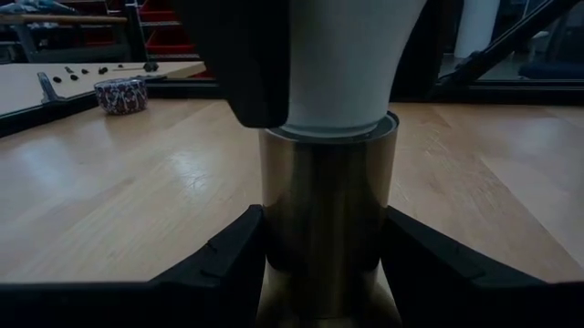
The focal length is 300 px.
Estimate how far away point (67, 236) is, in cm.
16.0
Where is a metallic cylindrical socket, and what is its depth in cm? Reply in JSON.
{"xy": [325, 174], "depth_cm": 7.6}
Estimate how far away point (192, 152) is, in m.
0.26
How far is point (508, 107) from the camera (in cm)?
36.5
